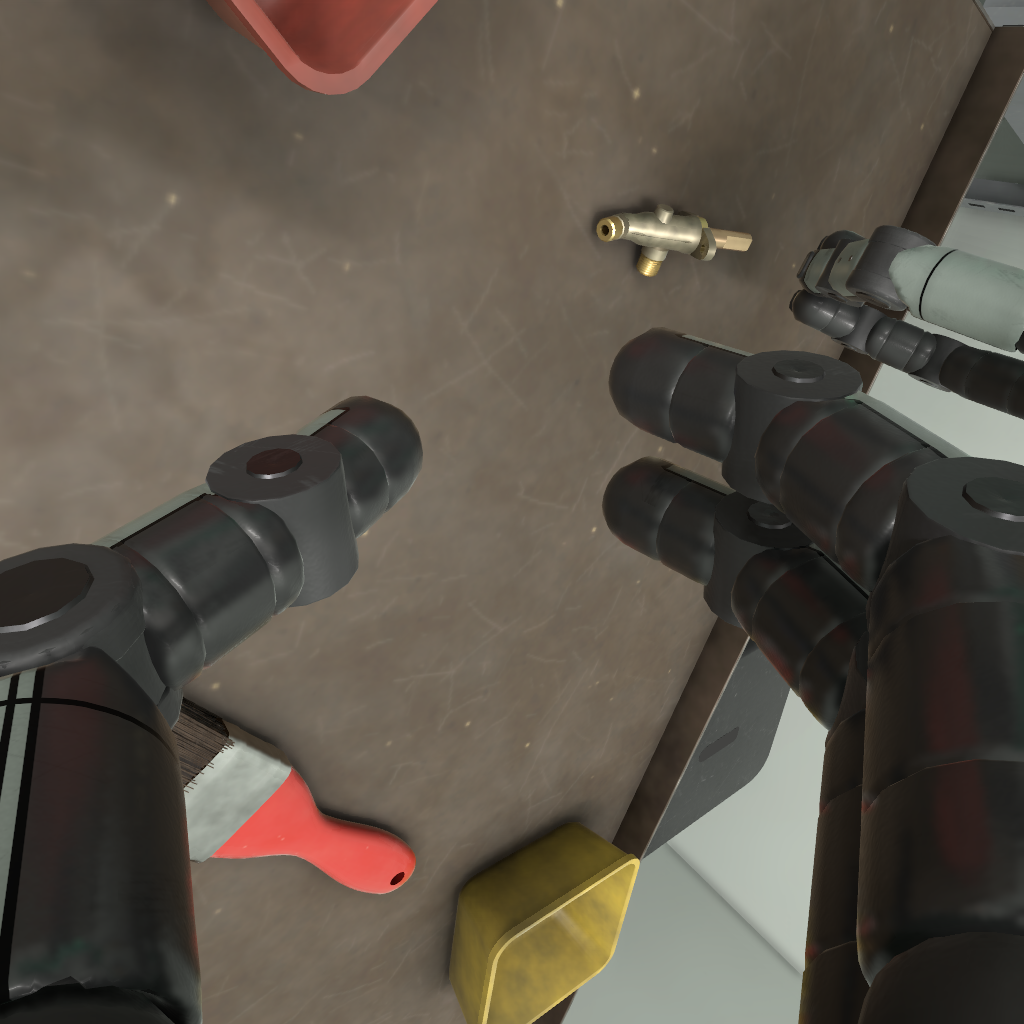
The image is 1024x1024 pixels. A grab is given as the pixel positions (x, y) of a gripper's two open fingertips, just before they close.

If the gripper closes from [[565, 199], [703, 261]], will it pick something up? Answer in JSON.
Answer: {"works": true}

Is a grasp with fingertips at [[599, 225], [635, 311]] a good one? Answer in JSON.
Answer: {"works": false, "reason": "slips"}

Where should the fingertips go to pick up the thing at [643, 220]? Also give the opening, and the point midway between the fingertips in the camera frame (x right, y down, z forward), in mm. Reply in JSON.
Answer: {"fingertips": [[646, 176], [678, 265]], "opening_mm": 44, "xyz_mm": [61, -117, 308]}

